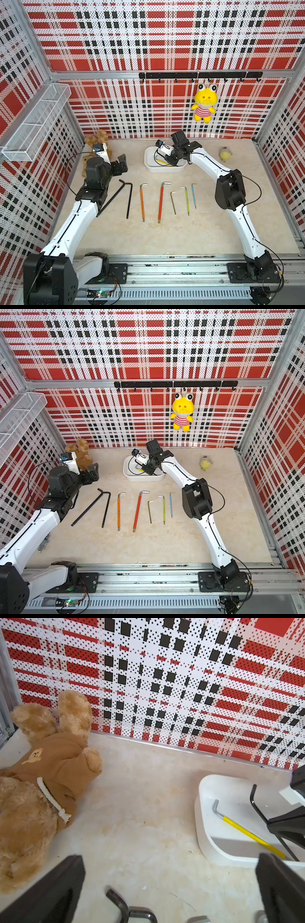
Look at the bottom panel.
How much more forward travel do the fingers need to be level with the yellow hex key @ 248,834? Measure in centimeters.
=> About 23.5 cm.
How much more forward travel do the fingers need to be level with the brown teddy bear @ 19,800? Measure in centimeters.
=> About 13.7 cm.
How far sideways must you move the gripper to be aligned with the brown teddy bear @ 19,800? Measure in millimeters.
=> From here, 195 mm left.
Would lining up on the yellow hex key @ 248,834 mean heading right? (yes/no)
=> yes
